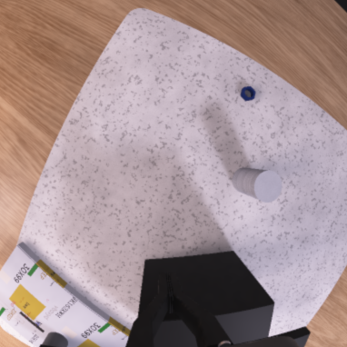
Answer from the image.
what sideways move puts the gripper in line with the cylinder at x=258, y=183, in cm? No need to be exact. right 7 centimetres
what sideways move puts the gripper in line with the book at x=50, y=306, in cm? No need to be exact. left 12 centimetres
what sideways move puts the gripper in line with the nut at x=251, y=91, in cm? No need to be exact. right 9 centimetres
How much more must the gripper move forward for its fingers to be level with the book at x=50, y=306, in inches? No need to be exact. 2 inches
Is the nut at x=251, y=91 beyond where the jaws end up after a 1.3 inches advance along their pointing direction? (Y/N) Y
